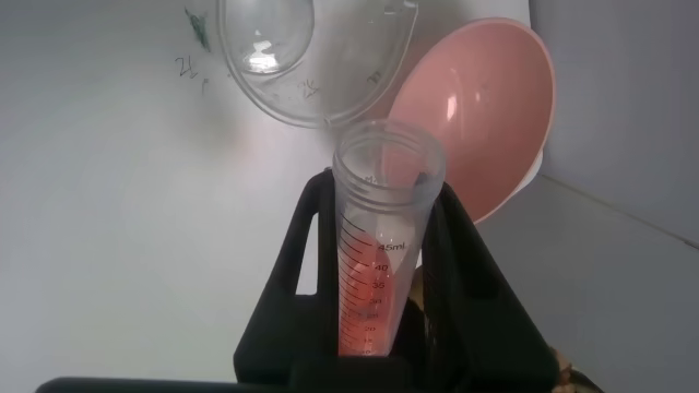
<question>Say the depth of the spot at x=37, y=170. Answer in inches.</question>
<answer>Close to 8.0 in.</answer>
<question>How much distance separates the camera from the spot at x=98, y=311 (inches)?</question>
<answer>Maybe 10.1 in.</answer>
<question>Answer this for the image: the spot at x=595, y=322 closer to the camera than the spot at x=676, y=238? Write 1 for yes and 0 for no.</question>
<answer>0</answer>
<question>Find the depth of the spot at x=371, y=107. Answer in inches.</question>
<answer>About 11.1 in.</answer>
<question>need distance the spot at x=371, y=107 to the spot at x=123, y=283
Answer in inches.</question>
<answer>That's roughly 9.0 in.</answer>
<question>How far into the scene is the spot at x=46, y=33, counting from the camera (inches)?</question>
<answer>I'd estimate 7.1 in.</answer>
